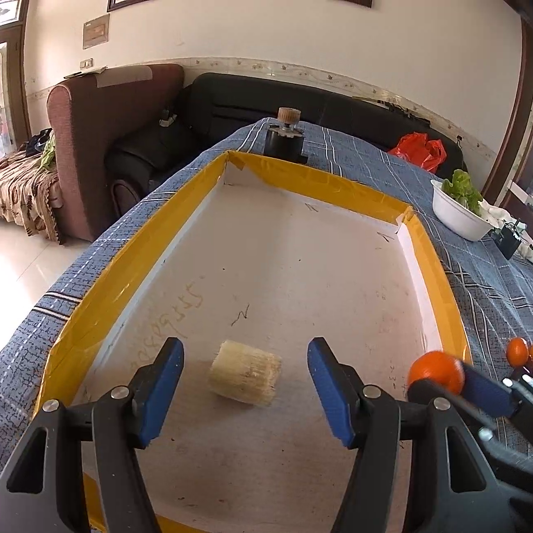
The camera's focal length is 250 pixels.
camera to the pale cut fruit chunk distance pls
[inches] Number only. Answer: 4.3
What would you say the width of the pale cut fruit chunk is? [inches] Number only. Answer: 1.2
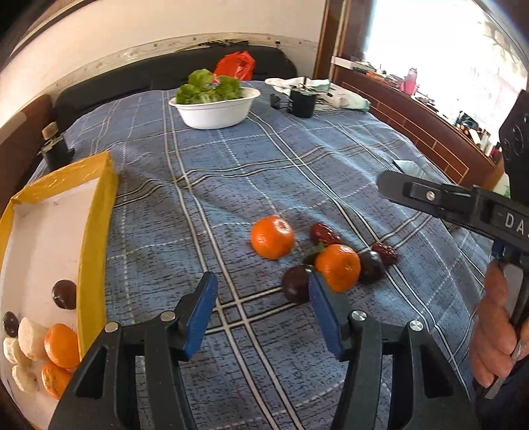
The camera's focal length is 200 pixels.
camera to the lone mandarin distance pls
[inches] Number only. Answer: 5.9
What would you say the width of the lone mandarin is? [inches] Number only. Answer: 1.3
